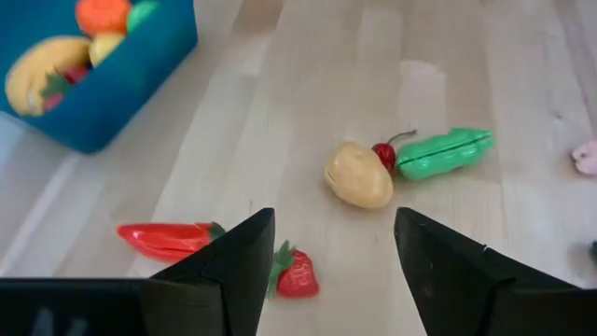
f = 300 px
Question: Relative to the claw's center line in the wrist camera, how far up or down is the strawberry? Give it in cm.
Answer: 7.4 cm down

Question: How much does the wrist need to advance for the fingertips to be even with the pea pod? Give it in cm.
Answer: 13.3 cm

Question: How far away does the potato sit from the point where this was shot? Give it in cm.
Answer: 22.1 cm

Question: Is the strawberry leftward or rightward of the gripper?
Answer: left

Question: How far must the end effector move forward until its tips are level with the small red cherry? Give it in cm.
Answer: 14.0 cm

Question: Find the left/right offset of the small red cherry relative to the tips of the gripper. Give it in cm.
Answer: 5.7 cm right

